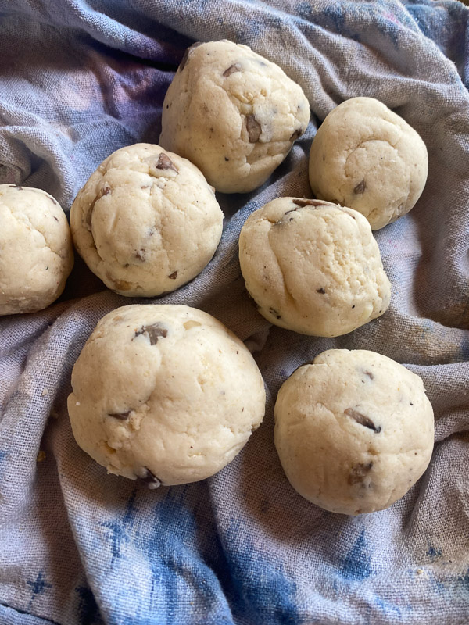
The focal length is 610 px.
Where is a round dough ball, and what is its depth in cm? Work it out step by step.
Pixel: (165, 394)
Endpoints: (73, 387), (263, 401)
Size in the image = √((263 − 73)² + (401 − 387)²) = 191 px
True size ≈ 6.3 cm
Depth = focal length × true size ÷ size in the image = 610 × 6.3 ÷ 191 = 20.1 cm
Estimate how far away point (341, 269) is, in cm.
21.0
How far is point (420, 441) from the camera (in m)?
0.214
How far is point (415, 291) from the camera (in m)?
0.262
